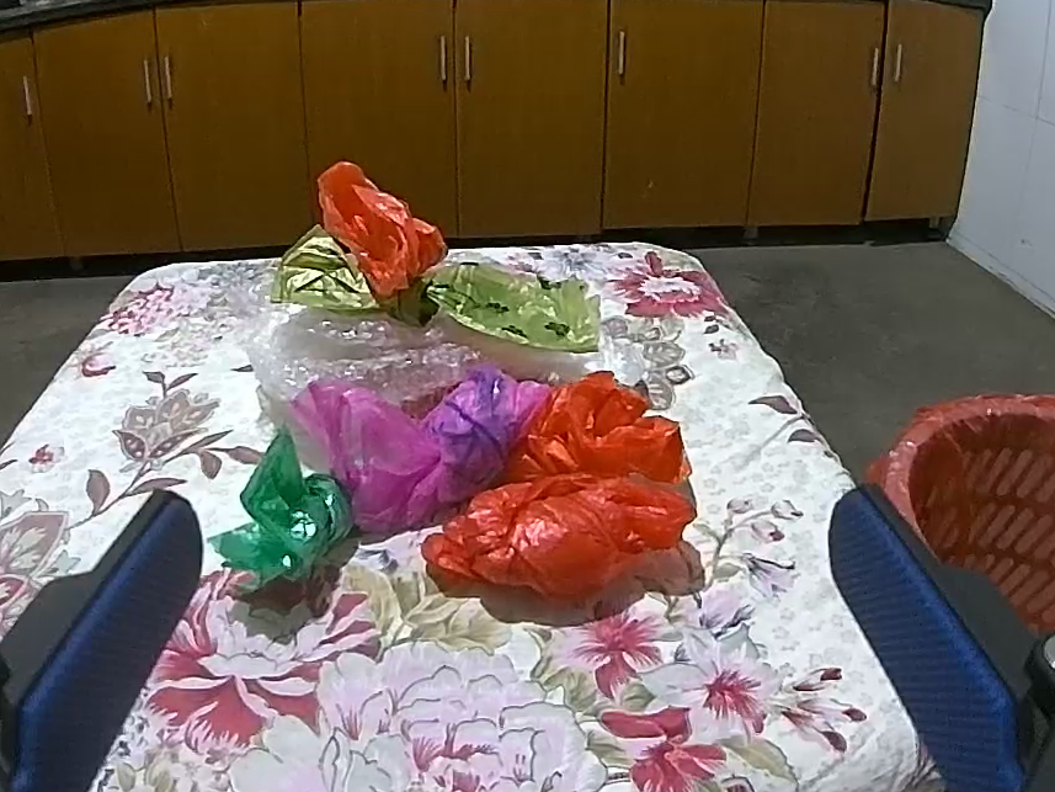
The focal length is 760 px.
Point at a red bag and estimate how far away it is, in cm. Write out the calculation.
Pixel: (596, 426)
Opposite edges: (527, 426), (678, 427)
Span in pixels = sqrt((678 - 527)**2 + (427 - 426)**2) = 151 px
True span ~ 8.3 cm
Distance = focal length * true span / span in pixels = 760 * 8.3 / 151 = 41.8 cm
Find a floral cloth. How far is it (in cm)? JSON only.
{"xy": [398, 765], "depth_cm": 25.8}
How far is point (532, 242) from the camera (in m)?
2.041
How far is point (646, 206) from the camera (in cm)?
200.6
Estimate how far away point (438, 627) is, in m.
0.330
